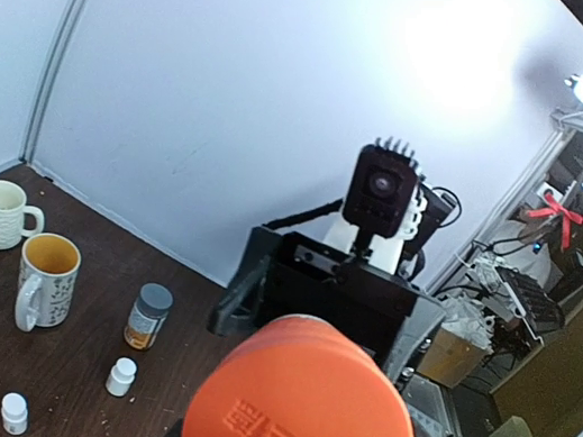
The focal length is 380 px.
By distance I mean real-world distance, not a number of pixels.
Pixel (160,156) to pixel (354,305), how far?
26.7 in.
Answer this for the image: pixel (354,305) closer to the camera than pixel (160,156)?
Yes.
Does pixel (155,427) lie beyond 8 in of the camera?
Yes.
